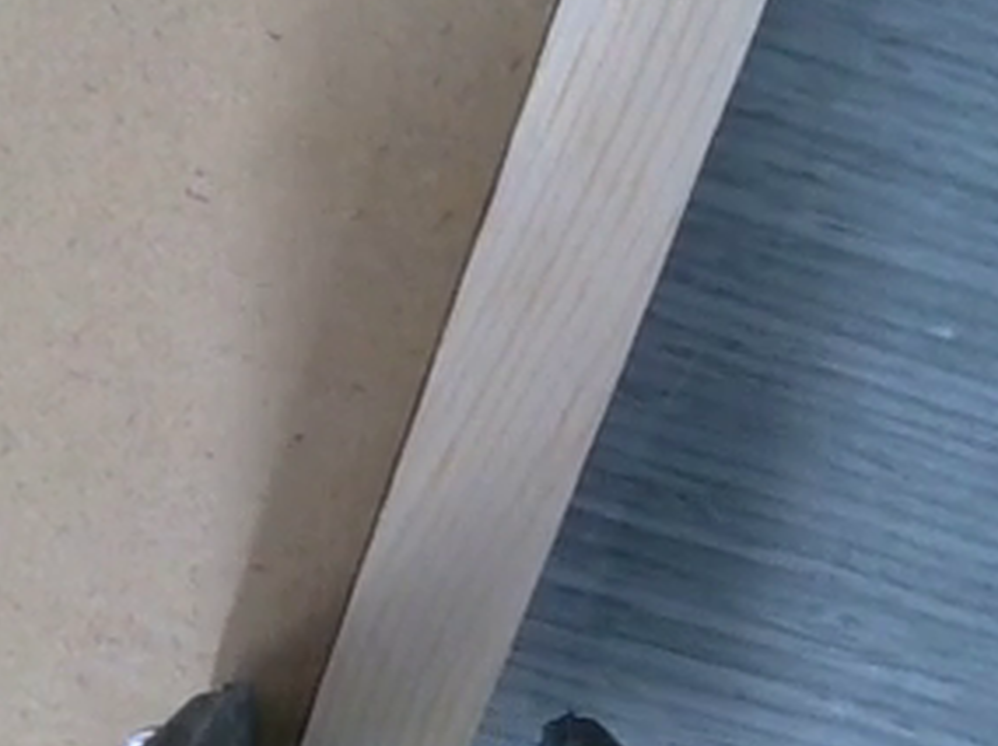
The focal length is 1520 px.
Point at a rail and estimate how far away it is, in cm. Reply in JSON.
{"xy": [639, 103], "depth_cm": 11.9}
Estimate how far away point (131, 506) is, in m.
0.144
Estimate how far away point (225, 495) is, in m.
0.143
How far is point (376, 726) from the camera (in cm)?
14.0
